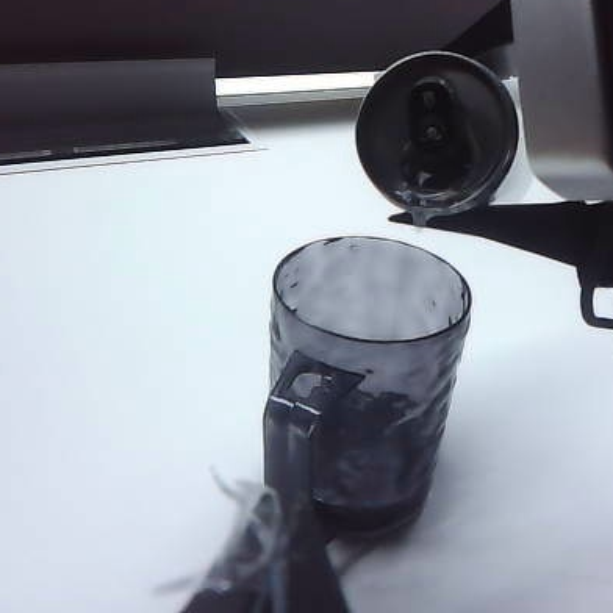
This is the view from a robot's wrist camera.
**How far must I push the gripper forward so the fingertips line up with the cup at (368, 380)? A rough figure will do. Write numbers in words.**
One hundred twenty-five millimetres.

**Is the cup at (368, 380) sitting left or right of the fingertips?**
Right.

